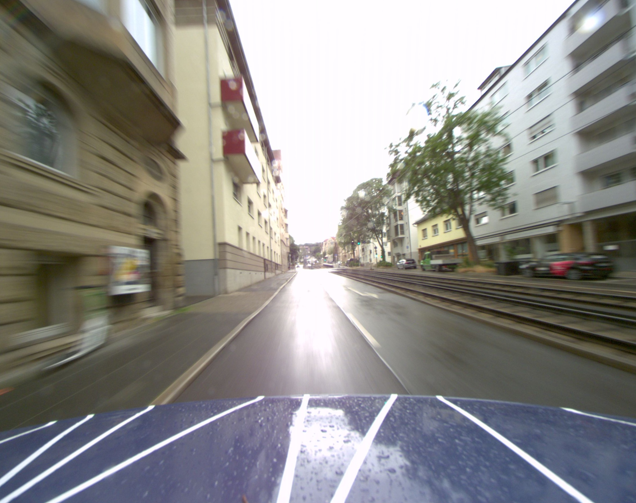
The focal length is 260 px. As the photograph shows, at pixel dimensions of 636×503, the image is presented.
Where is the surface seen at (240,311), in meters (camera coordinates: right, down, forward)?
(-2.77, 2.13, 8.95)

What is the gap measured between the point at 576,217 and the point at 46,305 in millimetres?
26683

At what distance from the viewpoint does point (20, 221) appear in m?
3.79

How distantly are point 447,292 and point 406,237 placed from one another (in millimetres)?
39021

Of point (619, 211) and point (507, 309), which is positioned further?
point (619, 211)

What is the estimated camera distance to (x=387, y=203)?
48.1 metres

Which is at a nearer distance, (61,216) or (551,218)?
(61,216)

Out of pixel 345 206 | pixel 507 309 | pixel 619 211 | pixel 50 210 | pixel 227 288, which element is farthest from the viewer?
pixel 345 206

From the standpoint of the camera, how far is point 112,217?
18.6 feet

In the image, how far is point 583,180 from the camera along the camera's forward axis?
59.9 ft

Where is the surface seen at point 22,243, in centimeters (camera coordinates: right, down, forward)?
(-447, -12, 372)

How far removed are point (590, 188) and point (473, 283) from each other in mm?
11373

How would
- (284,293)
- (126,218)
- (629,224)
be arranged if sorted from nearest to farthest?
(126,218), (284,293), (629,224)

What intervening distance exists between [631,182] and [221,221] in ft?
86.5

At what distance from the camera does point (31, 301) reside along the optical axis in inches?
177

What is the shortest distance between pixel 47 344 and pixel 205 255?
351 inches

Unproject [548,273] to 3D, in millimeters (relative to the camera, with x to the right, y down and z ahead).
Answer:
(13179, 1323, 15412)

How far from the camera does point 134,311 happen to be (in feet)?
19.8

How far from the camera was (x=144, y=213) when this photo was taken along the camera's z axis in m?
7.58

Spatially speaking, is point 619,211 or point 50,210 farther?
point 619,211

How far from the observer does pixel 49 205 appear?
4220 mm

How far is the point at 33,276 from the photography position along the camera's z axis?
4.57 m

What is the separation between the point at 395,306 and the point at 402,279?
40.1 feet
